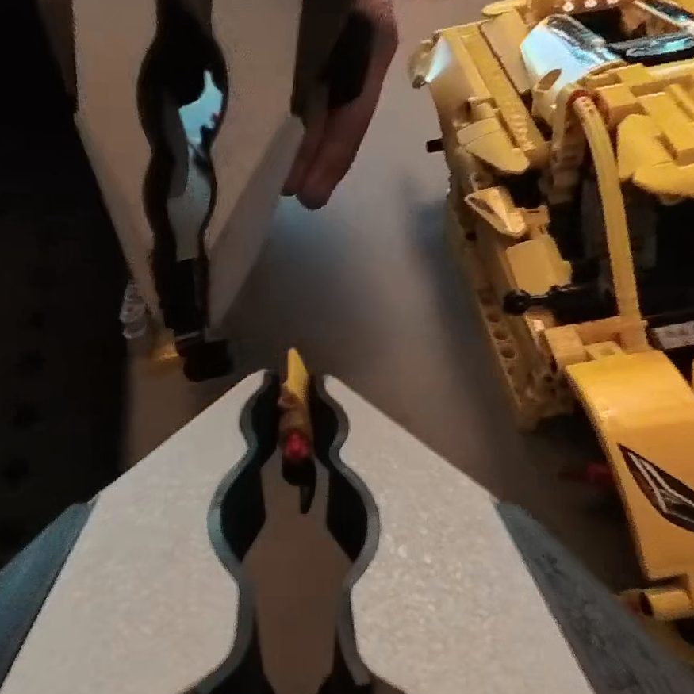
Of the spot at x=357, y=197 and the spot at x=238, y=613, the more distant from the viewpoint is the spot at x=357, y=197.
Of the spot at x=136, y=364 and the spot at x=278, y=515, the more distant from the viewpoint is the spot at x=136, y=364.
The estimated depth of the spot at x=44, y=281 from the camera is 23.9 cm.
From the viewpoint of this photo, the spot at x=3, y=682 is 6.2 cm away.
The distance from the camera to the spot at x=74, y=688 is 6.2 cm.
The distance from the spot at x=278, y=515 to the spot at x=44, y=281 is 12.8 cm.
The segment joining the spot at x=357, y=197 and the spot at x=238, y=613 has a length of 23.8 cm.
